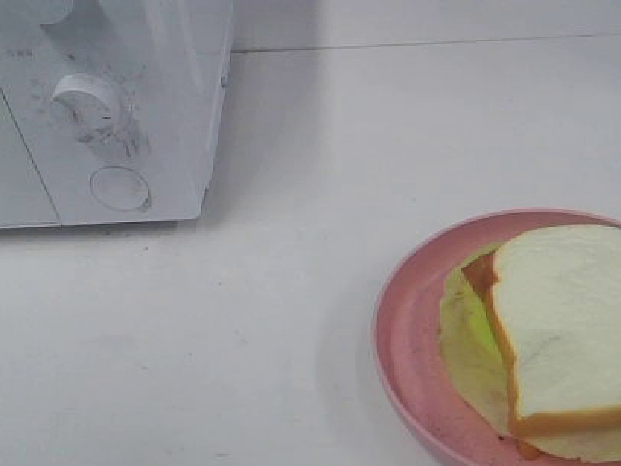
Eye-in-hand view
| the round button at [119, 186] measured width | 36mm |
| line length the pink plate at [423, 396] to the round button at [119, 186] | 241mm |
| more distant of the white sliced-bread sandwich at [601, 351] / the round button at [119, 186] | the round button |
